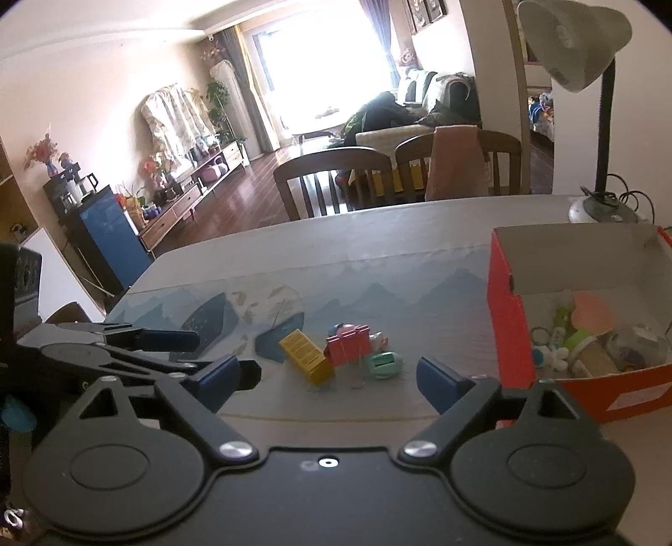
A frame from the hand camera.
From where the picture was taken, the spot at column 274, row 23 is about 334.7 centimeters away.
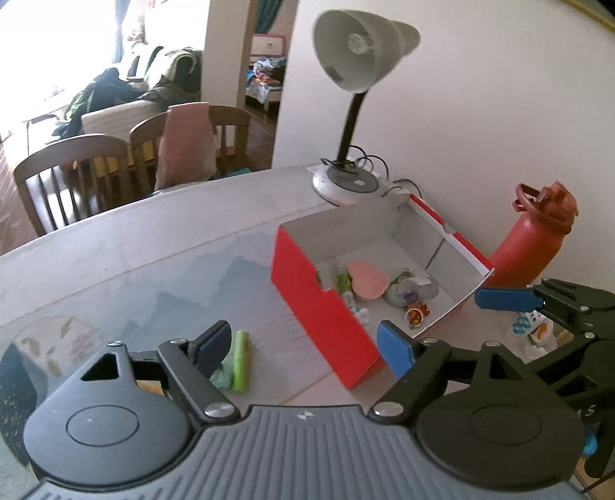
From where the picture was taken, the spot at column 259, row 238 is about 49.9 centimeters away.
